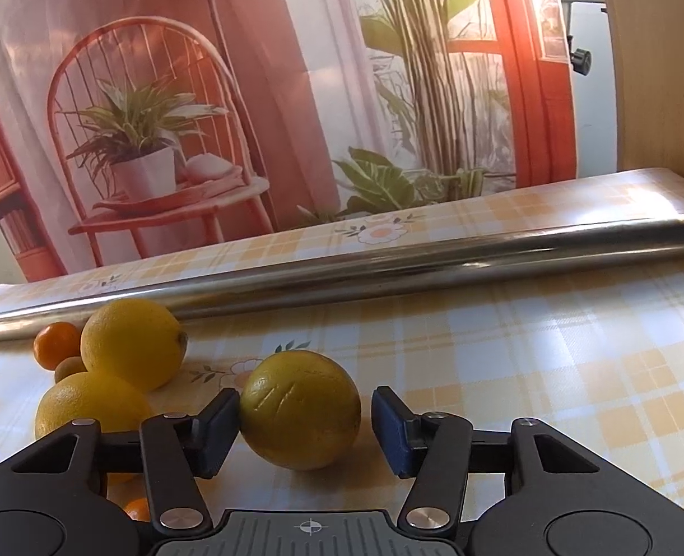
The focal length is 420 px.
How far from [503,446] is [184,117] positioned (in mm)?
679

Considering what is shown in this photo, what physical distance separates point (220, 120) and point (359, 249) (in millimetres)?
433

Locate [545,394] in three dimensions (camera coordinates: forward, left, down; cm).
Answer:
(16.2, -9.0, 4.9)

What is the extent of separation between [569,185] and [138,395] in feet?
1.233

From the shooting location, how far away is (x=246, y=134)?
2.066ft

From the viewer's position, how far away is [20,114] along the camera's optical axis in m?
0.618

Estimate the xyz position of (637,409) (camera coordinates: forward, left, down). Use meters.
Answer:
(0.139, -0.127, 0.053)

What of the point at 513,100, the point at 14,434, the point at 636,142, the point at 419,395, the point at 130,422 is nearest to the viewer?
the point at 130,422

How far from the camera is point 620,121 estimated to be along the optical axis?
1.275 feet

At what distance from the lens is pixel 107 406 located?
14.9cm

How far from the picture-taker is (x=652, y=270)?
8.14 inches

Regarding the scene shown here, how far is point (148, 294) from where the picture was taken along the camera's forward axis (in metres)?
0.269

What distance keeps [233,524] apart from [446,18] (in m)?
0.606

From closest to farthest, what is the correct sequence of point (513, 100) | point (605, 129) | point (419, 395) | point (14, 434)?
point (419, 395)
point (14, 434)
point (513, 100)
point (605, 129)

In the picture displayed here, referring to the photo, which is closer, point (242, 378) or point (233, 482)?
point (233, 482)

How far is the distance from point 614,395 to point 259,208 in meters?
0.630

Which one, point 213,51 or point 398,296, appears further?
point 213,51

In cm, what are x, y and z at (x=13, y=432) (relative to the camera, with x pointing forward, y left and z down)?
(20.3, 21.9, 10.2)

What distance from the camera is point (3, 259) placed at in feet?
3.276

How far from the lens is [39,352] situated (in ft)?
0.789

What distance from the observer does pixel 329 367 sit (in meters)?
0.135

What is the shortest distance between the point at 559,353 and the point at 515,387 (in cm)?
3.1

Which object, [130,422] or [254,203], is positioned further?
[254,203]
